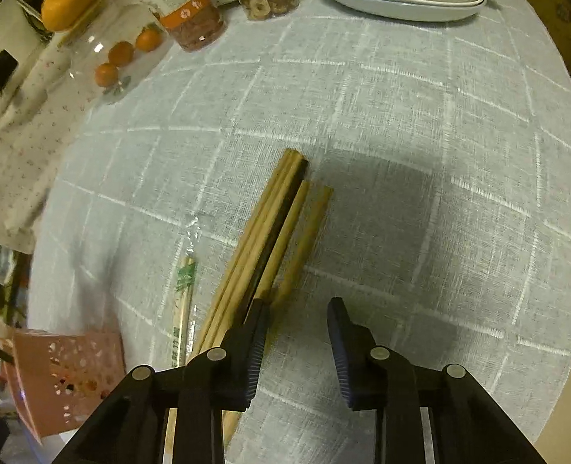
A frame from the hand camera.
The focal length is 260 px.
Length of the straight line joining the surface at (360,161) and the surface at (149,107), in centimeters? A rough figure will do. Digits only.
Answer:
21
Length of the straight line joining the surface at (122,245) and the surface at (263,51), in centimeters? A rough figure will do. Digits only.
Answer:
20
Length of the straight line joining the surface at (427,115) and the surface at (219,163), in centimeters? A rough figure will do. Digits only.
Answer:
14
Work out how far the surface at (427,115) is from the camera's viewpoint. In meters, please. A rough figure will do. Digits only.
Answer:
0.13
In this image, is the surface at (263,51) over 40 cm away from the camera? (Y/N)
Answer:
N
